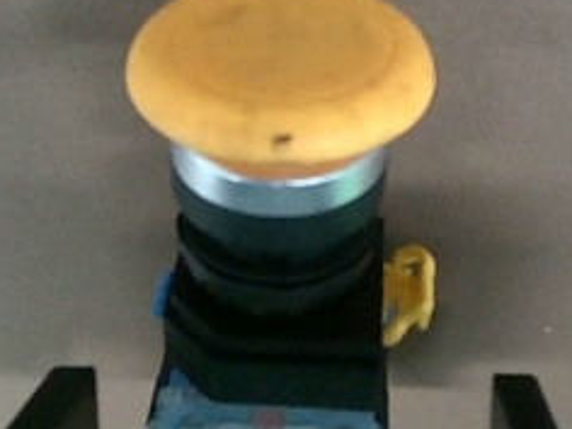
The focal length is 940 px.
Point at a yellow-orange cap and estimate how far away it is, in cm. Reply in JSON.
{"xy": [282, 76], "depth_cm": 11.1}
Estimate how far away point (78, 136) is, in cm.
15.1
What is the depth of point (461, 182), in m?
0.153
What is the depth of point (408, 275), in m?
0.149
